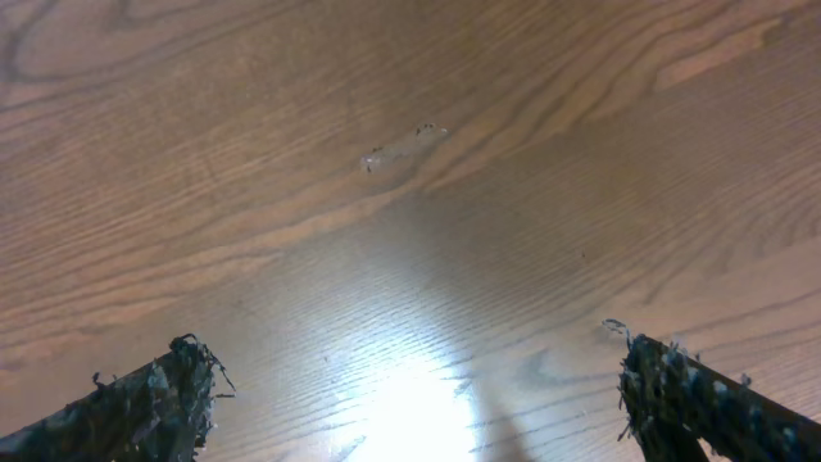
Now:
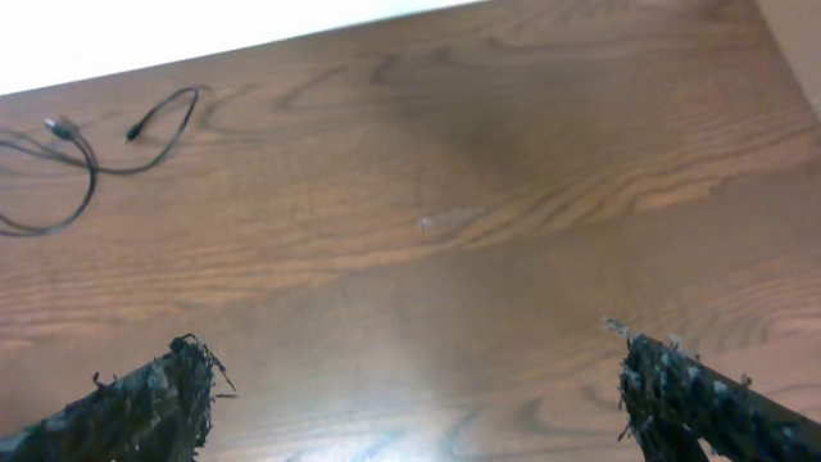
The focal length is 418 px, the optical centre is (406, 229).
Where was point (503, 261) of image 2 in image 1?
[482, 195]
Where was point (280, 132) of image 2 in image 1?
[130, 65]
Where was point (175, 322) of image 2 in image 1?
[89, 351]
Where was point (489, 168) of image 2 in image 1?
[446, 64]
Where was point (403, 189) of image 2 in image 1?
[330, 119]
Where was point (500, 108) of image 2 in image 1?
out of view
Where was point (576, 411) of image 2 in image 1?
[587, 356]
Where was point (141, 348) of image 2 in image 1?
[62, 387]
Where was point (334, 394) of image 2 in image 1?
[305, 392]
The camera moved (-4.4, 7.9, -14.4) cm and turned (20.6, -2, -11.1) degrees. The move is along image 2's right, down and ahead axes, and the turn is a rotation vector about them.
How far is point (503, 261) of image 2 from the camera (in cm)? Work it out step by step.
In image 1: (482, 195)
Lens distortion: small
With the camera's turn undone = (482, 195) rotated by (-20.6, 2, 11.1) degrees = (491, 366)
Parallax in y = 366 − 261 = 105 px
Pixels from centre = 366 − 229 = 137 px
Depth = (focal length × move down − pixels from centre × move ahead) / parallax = (418 × 7.9 − 137 × (-14.4)) / 105 = (3302.2 − (-1972.8)) / 105 = 5275 / 105 = 50.2 cm
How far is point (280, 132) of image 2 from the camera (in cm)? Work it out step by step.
In image 1: (130, 65)
Lens distortion: small
With the camera's turn undone = (130, 65) rotated by (-20.6, 2, 11.1) degrees = (192, 181)
Parallax in x = 192 − 280 = -88 px
Pixels from centre = 192 − 406 = -214 px
Depth = (focal length × move right − pixels from centre × move ahead) / parallax = (418 × (-4.4) − (-214) × (-14.4)) / (-88) = (-1839.2 − 3081.6) / (-88) = -4920.8 / (-88) = 55.9 cm
